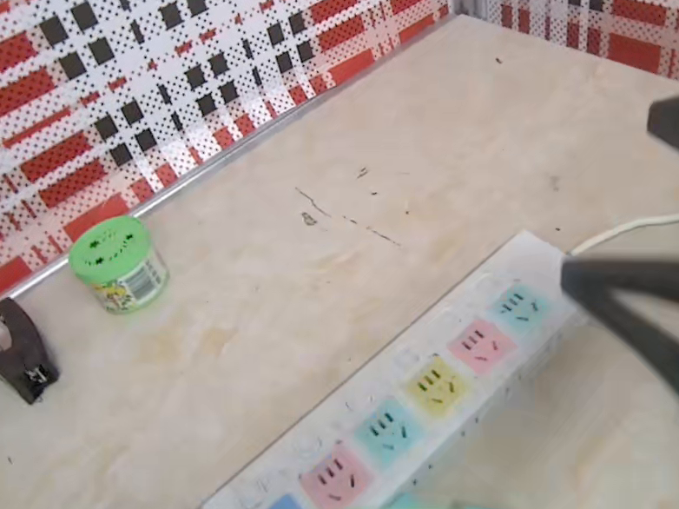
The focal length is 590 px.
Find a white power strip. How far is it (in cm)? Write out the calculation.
Position in the image: (367, 442)
Edges: (352, 376), (431, 468)
Span in pixels = √((431 - 352)² + (468 - 376)²) = 121 px
Real span ≈ 8.0 cm
Depth = focal length · real span / span in pixels = 590 · 8.0 / 121 = 39.0 cm
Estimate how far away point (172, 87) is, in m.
0.65
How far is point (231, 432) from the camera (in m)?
0.42
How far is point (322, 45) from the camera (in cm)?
75.0
